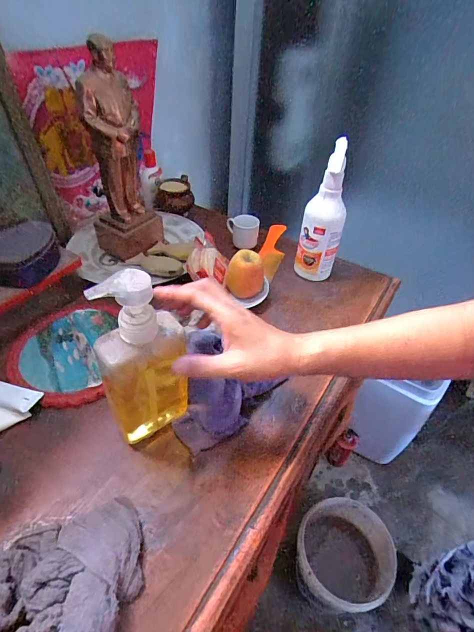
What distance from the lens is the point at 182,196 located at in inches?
30.52

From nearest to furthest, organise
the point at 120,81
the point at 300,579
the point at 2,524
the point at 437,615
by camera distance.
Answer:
the point at 2,524 < the point at 120,81 < the point at 437,615 < the point at 300,579

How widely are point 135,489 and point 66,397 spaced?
0.507 feet

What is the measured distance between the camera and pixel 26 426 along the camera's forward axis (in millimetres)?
451

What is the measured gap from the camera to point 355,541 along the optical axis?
3.587 feet

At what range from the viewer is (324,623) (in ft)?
3.379

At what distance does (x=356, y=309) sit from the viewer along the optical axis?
641 mm

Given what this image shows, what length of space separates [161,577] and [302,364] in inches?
9.48

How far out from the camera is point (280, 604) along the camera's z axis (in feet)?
3.454

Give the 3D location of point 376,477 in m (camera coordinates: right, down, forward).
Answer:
(0.500, 0.579, 1.338)

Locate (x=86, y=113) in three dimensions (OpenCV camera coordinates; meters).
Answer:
(-0.214, -0.288, 0.530)

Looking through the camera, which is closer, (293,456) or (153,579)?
(153,579)

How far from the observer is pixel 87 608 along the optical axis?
0.989 ft

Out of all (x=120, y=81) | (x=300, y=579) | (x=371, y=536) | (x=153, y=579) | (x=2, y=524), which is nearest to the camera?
(x=153, y=579)

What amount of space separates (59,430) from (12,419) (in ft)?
0.183

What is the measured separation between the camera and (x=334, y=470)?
1.335 m

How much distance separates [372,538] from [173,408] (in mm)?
958

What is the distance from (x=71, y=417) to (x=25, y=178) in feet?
1.358

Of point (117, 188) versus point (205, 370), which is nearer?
point (205, 370)

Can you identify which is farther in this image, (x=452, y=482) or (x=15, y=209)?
(x=452, y=482)

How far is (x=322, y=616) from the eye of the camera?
1.036 meters

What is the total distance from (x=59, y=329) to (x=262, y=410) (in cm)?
32.6

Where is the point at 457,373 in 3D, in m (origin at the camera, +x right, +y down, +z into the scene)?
(0.244, 0.064, 0.411)
